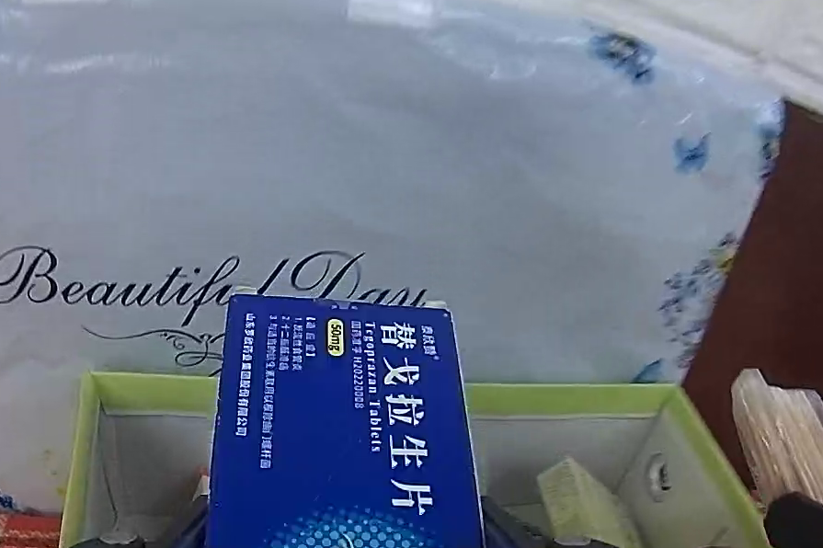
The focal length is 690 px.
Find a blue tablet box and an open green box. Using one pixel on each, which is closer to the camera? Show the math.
Blue tablet box: at (346, 504), depth ≈ 12.2 cm
Open green box: at (704, 439), depth ≈ 29.2 cm
Comparison: 12.2 < 29.2
Closer to the camera: blue tablet box
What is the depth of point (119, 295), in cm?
25.4
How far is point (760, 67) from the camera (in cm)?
25.8
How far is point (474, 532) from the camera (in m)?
0.121
